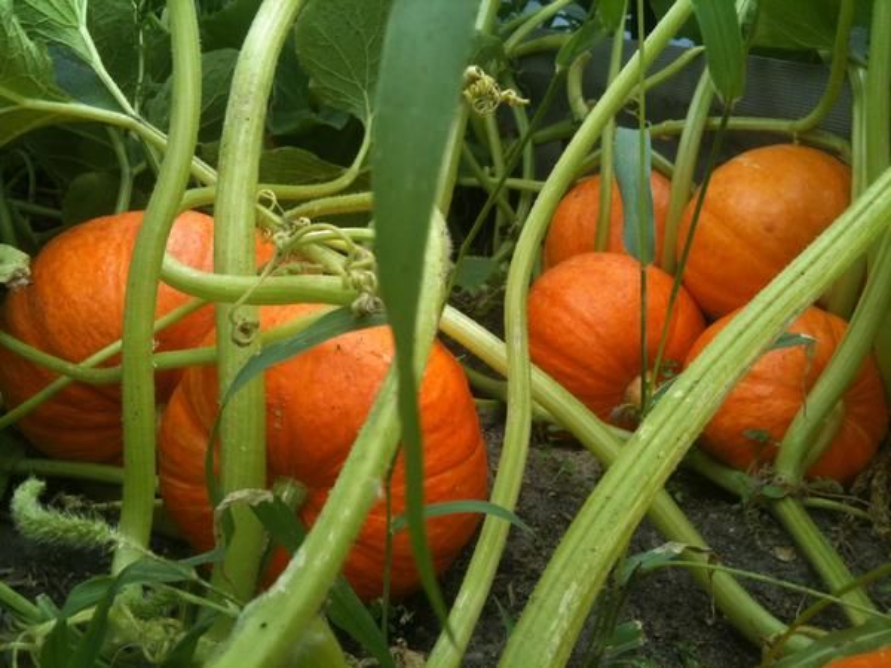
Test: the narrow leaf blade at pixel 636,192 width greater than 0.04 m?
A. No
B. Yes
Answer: A
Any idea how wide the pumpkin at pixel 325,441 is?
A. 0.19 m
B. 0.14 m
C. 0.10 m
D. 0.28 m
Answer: D
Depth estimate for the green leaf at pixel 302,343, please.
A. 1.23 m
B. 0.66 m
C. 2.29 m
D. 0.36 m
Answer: A
